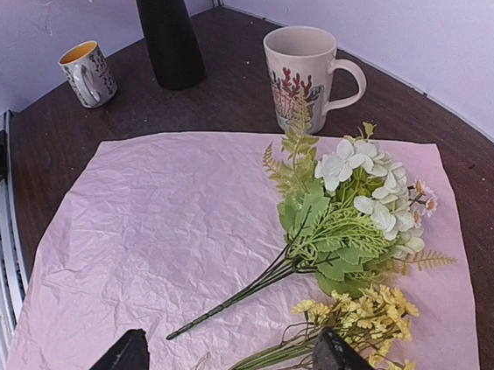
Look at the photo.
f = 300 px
The mug located at (302,63) is the target. How far do I shift sideways and vertically to align? (in cm) Round it. Reply in plain English.
To aim the arm at the mug located at (302,63), jog it 9 cm to the right and 9 cm up.
Looking at this frame, how far are the fingertips from the pink paper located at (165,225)? (in cm) Round it. Reply in plain English.
The pink paper is located 28 cm from the end effector's fingertips.
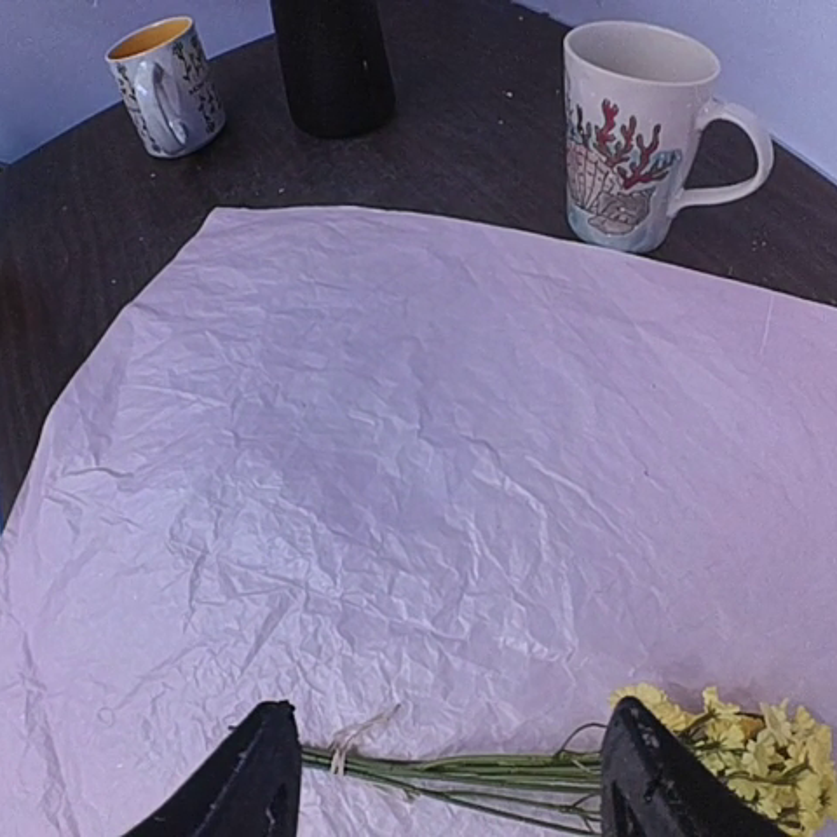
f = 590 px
Looking at this frame, how far are the fingertips from the pink paper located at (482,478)? (in cm) Round it. Reply in plain English.
The pink paper is located 21 cm from the end effector's fingertips.
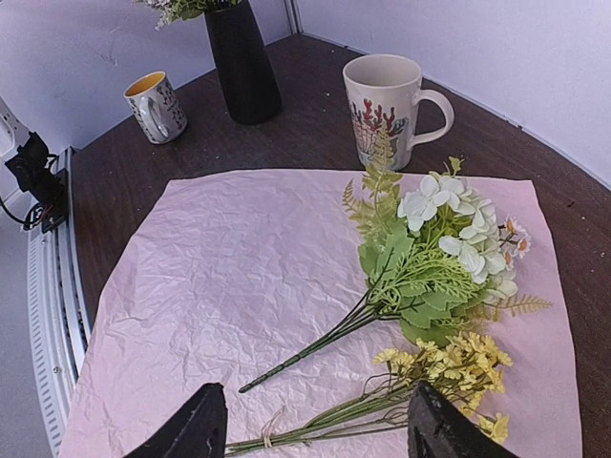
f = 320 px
Looking at this frame, how far are the fingertips from the pink paper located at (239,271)? (in cm) Round it. Reply in plain English.
The pink paper is located 28 cm from the end effector's fingertips.
